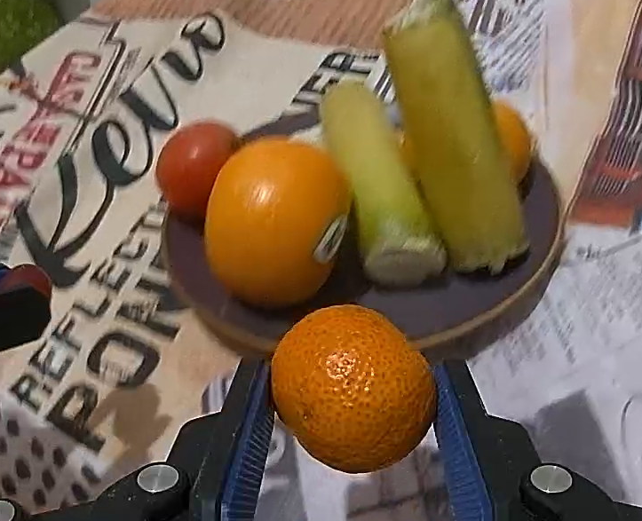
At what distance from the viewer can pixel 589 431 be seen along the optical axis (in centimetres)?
17.5

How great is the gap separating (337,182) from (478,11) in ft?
0.826

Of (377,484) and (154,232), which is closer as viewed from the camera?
(377,484)

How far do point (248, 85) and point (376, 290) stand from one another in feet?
0.737

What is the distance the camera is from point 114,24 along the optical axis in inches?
18.60

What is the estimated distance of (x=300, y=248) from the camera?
0.198 metres

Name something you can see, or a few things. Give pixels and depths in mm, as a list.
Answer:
- small mandarin (353, 398): 102 mm
- plate (529, 268): 210 mm

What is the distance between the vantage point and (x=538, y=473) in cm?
7.6

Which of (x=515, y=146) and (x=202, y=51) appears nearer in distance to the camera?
(x=515, y=146)

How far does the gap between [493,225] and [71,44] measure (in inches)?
16.91

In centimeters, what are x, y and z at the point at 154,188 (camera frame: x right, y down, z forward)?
(-10.3, -4.4, 32.6)

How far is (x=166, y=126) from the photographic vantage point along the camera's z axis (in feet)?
1.211

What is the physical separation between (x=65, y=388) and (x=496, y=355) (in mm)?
195

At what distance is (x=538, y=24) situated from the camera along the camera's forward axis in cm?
34.6

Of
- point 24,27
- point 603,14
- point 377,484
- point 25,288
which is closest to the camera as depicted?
point 25,288

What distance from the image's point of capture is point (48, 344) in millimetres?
254

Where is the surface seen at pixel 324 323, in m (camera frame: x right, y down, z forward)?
(0.001, 0.013, 0.114)

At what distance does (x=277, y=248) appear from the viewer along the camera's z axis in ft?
0.649
